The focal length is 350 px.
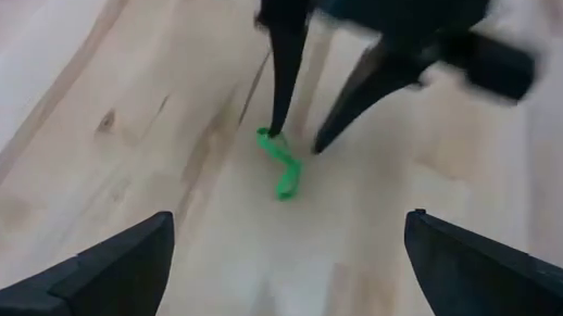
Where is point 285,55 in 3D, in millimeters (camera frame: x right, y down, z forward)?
(2, -56, 197)

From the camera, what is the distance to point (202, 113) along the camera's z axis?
249mm

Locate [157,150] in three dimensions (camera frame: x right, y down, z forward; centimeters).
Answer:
(-8.3, -0.5, 22.9)

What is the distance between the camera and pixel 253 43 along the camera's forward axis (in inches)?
11.23

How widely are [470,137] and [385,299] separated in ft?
0.500

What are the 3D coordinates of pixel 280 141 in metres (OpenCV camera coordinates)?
(-0.001, -0.011, 0.251)

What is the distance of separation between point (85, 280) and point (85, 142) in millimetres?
187

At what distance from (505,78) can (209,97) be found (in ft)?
0.589

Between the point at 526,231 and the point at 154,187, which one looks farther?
the point at 526,231

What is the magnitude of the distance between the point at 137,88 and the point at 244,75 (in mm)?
79

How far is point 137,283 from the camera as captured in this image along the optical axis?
7.9 centimetres

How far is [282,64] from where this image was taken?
0.659 ft

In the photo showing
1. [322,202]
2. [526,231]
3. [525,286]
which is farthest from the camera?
[526,231]

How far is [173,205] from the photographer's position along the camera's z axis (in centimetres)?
21.7

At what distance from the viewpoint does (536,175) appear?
0.288 m

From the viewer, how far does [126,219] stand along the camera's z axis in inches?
8.14

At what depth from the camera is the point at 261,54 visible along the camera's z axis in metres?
0.282

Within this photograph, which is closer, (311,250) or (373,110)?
(311,250)

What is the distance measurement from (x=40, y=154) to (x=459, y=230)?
0.760ft

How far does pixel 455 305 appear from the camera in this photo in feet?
0.280

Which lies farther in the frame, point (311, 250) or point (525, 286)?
point (311, 250)

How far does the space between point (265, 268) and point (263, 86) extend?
13.5 cm

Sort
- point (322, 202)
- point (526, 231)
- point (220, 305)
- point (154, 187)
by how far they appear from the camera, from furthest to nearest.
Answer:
point (526, 231) > point (322, 202) > point (154, 187) > point (220, 305)
